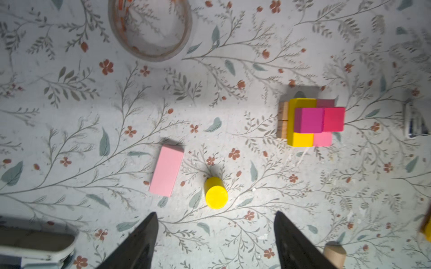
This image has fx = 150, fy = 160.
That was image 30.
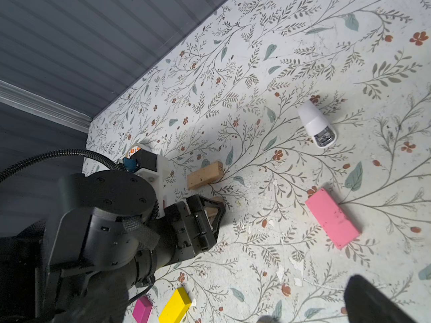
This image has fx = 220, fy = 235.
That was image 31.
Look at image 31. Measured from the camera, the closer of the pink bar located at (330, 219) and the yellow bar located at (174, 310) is the pink bar.
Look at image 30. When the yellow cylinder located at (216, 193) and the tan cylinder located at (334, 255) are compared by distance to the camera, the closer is the yellow cylinder.
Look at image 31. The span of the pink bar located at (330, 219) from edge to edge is 28 mm.
